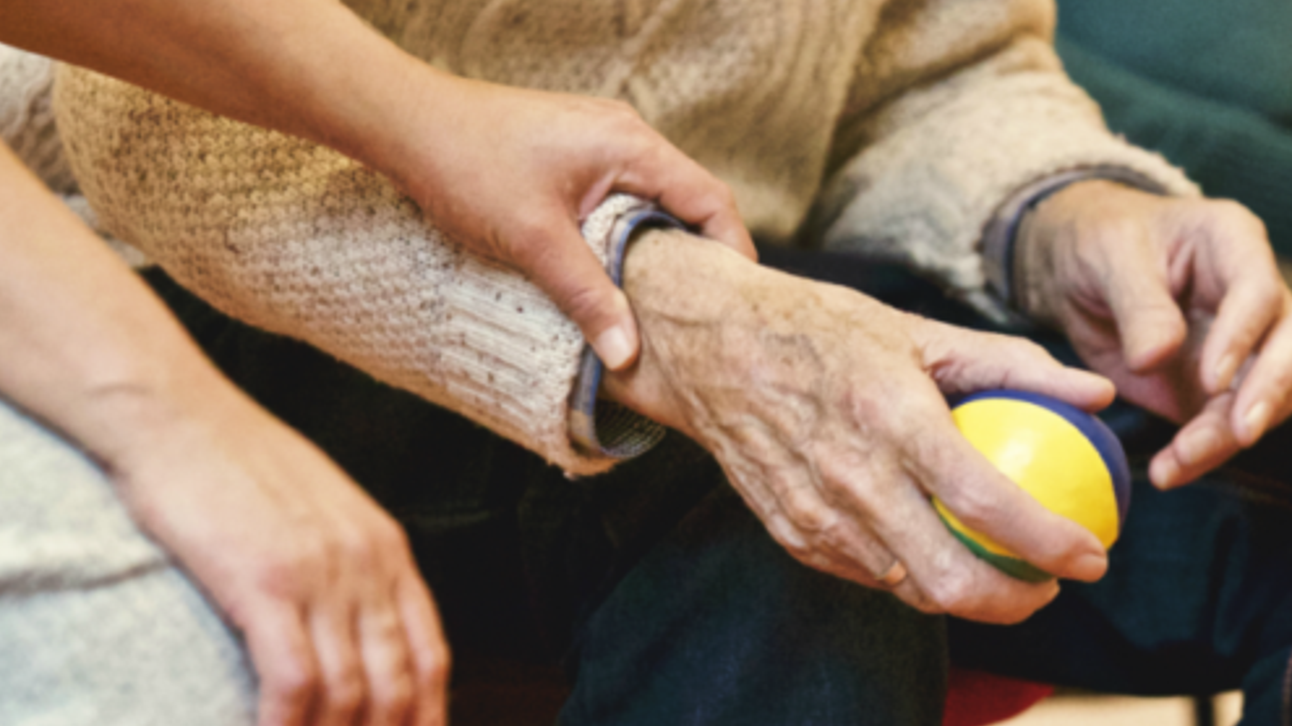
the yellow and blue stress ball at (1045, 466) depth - 541 millimeters
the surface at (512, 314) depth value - 584 millimeters
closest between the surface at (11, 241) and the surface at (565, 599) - the surface at (11, 241)
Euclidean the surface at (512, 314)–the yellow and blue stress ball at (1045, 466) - 182 millimeters
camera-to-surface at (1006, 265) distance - 765 millimeters
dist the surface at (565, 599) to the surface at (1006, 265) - 249 millimeters
